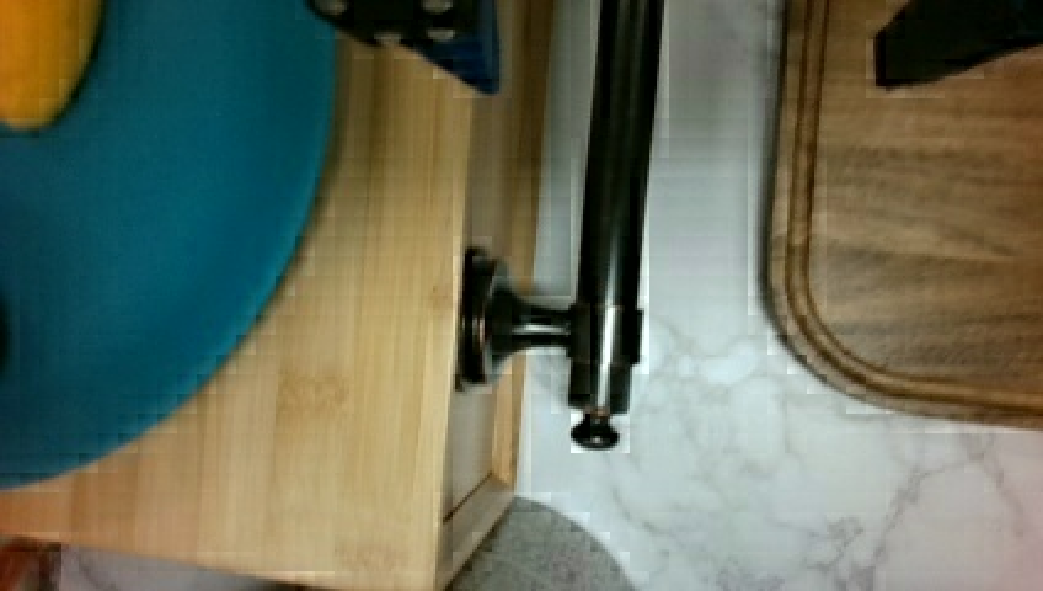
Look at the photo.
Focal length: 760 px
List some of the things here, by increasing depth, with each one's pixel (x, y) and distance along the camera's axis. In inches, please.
1. orange object: [45, 48], 8.1 in
2. light wooden box: [335, 449], 8.8 in
3. blue round plate: [148, 230], 8.8 in
4. gray round mat: [535, 547], 11.6 in
5. brown wooden cutting board: [906, 245], 11.9 in

